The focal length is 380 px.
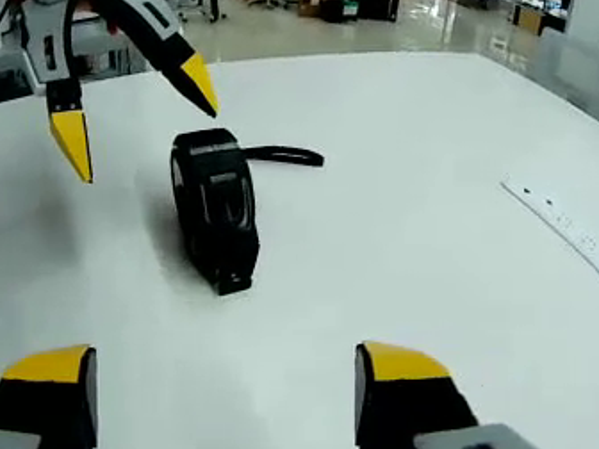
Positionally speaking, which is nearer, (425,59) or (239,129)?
(239,129)

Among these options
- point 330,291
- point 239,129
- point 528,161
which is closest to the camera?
point 330,291

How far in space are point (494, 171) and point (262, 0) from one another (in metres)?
5.10

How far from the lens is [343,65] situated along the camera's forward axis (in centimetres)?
63.8

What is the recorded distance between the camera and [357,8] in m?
4.17

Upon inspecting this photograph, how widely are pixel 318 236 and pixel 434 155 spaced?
0.685 feet

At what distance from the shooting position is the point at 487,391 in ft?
0.69

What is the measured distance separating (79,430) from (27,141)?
0.41m

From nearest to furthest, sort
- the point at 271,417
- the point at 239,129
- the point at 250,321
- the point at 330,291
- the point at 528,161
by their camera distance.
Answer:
1. the point at 271,417
2. the point at 250,321
3. the point at 330,291
4. the point at 239,129
5. the point at 528,161

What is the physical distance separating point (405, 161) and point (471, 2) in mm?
6514

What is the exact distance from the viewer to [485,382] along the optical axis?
216mm

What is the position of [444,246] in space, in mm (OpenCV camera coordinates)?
(126, 22, 310)

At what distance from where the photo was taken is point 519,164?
0.44m

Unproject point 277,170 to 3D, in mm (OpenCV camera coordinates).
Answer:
(-21, -52, 362)

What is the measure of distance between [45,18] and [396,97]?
1.619 ft

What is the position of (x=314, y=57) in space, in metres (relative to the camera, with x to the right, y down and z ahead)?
(0.036, -0.304, 0.650)

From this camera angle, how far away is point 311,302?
252 mm

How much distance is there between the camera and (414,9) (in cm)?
481.5

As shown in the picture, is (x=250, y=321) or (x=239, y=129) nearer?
(x=250, y=321)

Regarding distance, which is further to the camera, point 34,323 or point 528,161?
point 528,161

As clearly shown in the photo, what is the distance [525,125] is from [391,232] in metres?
0.42

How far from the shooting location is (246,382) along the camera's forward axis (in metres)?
0.20

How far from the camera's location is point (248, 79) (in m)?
0.53
